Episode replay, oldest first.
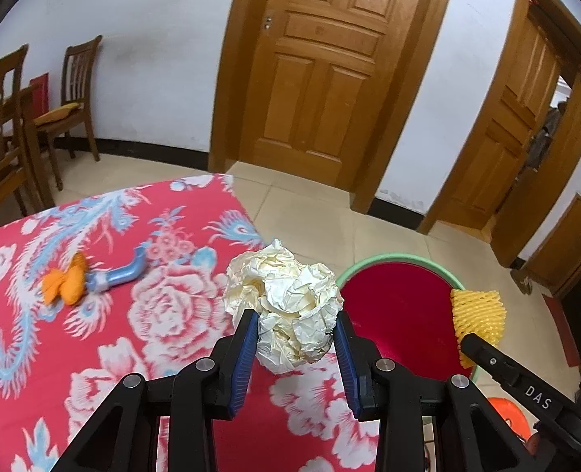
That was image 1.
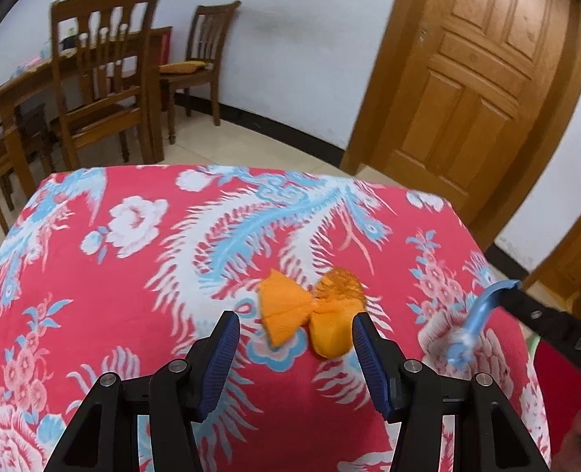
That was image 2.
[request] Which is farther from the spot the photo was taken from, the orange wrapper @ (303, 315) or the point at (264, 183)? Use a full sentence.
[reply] Comparing how far the orange wrapper @ (303, 315) and the point at (264, 183) are from the camera, the farther is the point at (264, 183).
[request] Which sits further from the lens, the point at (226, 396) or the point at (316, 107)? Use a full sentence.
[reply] In this photo, of the point at (316, 107) and the point at (226, 396), the more distant one is the point at (316, 107).
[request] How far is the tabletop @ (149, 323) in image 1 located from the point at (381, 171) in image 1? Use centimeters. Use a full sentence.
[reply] Going straight from the tabletop @ (149, 323) in image 1 to the point at (381, 171) in image 1 covers 130.1cm.
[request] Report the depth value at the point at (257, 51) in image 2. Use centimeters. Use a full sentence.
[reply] In camera coordinates, the point at (257, 51) in image 2 has a depth of 124.3cm.
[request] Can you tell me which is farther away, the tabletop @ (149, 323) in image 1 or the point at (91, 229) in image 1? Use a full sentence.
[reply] For the tabletop @ (149, 323) in image 1 versus the point at (91, 229) in image 1, the deeper object is the point at (91, 229) in image 1.
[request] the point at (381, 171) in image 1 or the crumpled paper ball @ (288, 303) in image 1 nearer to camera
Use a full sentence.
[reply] Between the point at (381, 171) in image 1 and the crumpled paper ball @ (288, 303) in image 1, the one more in the foreground is the crumpled paper ball @ (288, 303) in image 1.
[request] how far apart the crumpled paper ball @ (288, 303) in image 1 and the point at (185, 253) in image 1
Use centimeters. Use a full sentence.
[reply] The 3D distance between the crumpled paper ball @ (288, 303) in image 1 and the point at (185, 253) in image 1 comes to 19.3cm.
